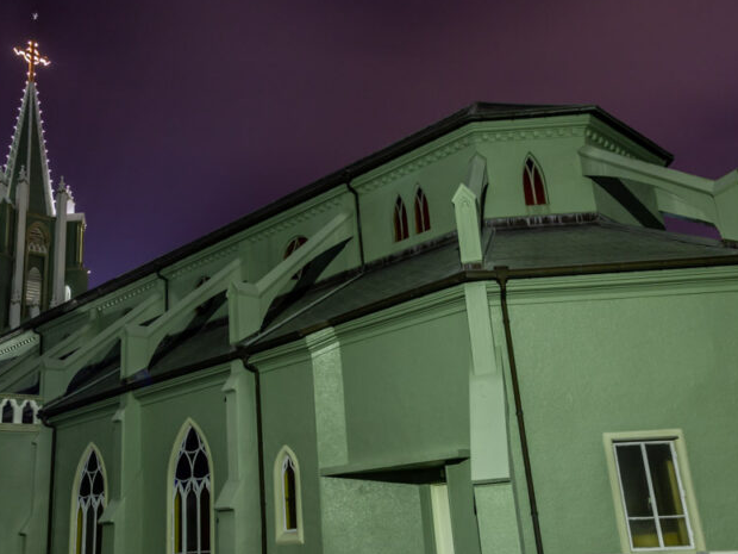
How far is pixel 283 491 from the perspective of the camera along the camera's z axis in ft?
48.8

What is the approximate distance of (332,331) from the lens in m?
14.7

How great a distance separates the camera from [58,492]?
20.0 meters

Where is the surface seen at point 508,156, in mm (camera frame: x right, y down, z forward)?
(3104, -2684, 17981)

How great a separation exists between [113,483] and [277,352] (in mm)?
5494

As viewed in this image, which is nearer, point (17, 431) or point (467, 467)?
point (467, 467)

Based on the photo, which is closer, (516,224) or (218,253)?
(516,224)

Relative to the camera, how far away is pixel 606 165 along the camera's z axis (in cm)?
1724

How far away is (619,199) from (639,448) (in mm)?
7597

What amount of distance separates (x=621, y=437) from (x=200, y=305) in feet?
40.9

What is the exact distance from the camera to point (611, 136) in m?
18.8

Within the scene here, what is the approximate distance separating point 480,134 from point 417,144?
5.16 feet

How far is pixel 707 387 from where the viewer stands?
487 inches

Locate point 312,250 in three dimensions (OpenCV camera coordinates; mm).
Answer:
(-1352, -622, 18844)

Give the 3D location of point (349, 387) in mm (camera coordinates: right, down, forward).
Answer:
(-365, 2003, 14426)

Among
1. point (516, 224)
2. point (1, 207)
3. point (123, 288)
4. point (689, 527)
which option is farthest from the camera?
point (1, 207)

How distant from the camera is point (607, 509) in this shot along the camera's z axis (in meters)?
11.9

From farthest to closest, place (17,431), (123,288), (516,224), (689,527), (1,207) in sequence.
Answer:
1. (1,207)
2. (123,288)
3. (17,431)
4. (516,224)
5. (689,527)

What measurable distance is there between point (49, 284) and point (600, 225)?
98.8ft

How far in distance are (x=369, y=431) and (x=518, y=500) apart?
10.3ft

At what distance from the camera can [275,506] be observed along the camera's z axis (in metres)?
14.8

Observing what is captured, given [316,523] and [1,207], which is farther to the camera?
[1,207]

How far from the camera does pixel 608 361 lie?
12611 millimetres
